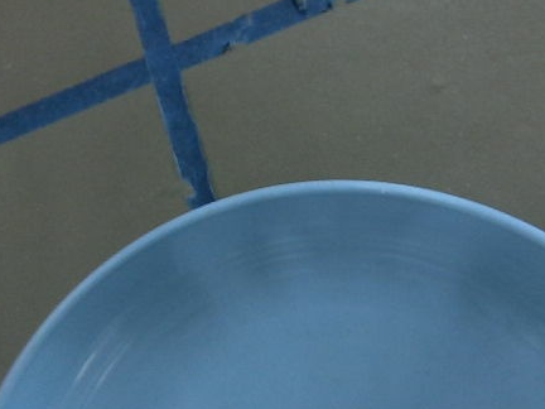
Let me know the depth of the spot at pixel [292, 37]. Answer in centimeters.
18.5
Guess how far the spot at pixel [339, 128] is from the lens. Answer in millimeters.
176
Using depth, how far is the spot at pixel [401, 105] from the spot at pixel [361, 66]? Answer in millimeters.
18
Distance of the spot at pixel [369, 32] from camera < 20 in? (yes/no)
yes
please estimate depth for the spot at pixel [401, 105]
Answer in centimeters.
17.3
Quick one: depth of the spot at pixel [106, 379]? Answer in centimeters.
16.7
